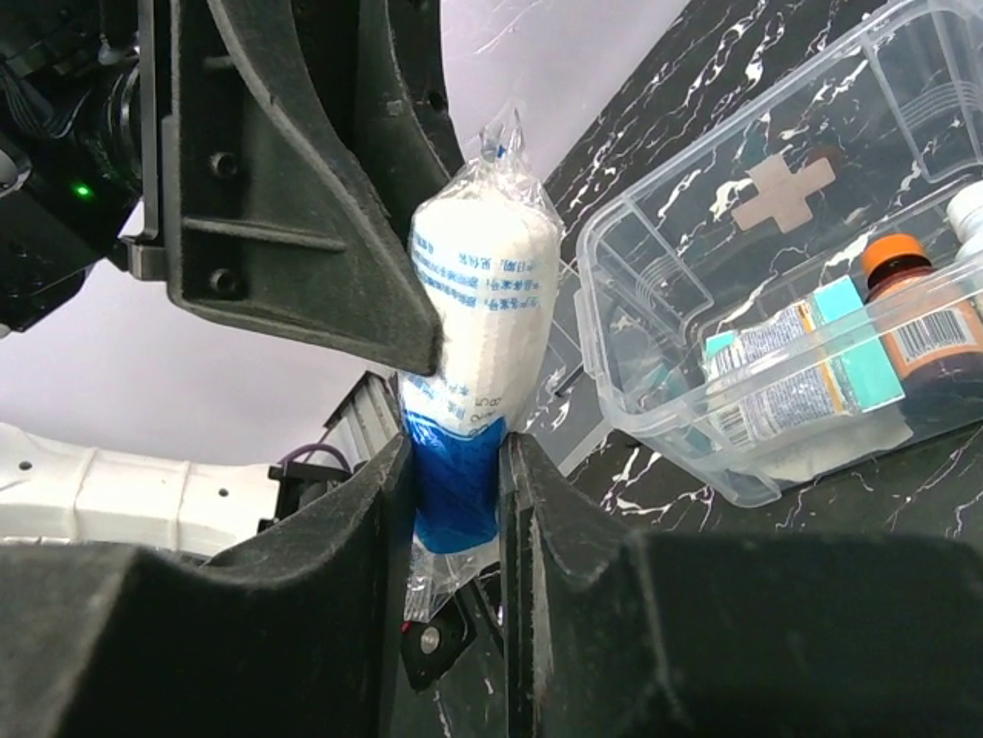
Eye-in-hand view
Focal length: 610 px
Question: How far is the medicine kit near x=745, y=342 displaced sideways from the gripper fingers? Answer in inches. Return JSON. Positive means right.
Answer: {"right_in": 6.3}

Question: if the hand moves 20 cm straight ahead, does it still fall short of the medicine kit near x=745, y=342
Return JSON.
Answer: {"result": false}

